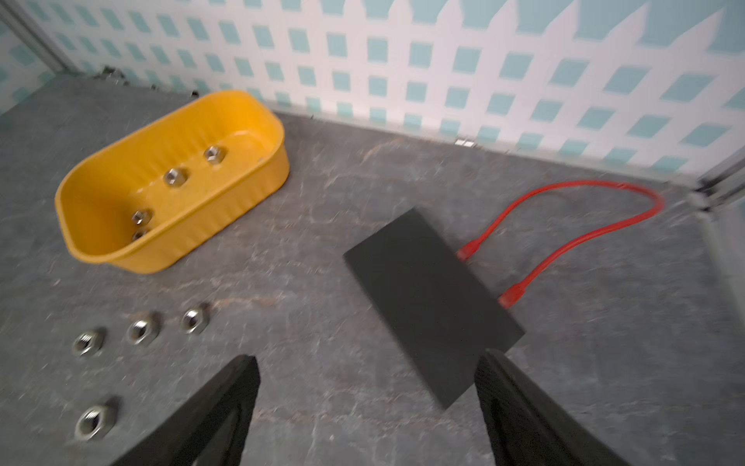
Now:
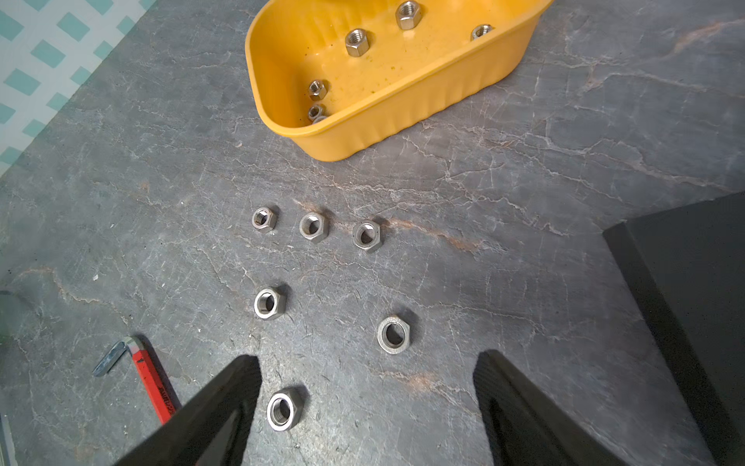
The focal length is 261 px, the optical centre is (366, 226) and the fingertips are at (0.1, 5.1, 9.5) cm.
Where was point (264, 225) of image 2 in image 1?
[86, 349]
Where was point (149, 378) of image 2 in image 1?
out of view
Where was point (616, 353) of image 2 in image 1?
[362, 333]
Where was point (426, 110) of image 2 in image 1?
[229, 217]
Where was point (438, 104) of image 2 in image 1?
[236, 211]
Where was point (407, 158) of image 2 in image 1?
[223, 252]
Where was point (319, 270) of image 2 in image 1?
[151, 367]
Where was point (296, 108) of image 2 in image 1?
[119, 236]
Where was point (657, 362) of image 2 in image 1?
[382, 327]
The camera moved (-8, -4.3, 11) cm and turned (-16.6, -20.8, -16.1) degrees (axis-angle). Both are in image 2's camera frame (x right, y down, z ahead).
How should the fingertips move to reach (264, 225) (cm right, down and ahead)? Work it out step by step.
Match in image 1: (86, 349)
Lens distortion: small
Without the rotation = (86, 349) rotated by (16.6, 20.8, 16.1) degrees = (237, 201)
Parallax in x = 237 - 264 = -27 px
Pixels from centre = 237 - 366 = -129 px
Depth = (focal length * move right - pixels from centre * move ahead) / parallax = (261 * (-8) - (-129) * 11) / (-27) = (-2088 - (-1419)) / (-27) = -669 / (-27) = 24.8 cm
Right of the camera = (x - centre x) * depth / focal length = (264 - 366) * 24.8 / 261 = -9.7 cm
Down from the camera = (y - centre y) * depth / focal length = (225 - 226) * 24.8 / 261 = -0.1 cm
Offset = (right, down, depth) - fingertips = (-9.7, -0.1, 24.8) - (0.1, 5.1, 9.5) = (-9.8, -5.2, 15.3) cm
Between the fingers? no
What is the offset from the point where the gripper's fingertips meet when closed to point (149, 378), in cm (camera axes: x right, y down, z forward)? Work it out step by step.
Match in image 1: out of view, so can't triangulate
Depth by eye ~ 23.8 cm
Right of the camera ~ -19.8 cm
Down from the camera ~ 12.9 cm
Offset = (right, down, depth) - fingertips = (-19.8, 12.9, 23.8) - (0.1, 5.1, 9.5) = (-19.9, 7.8, 14.3) cm
Between the fingers? no
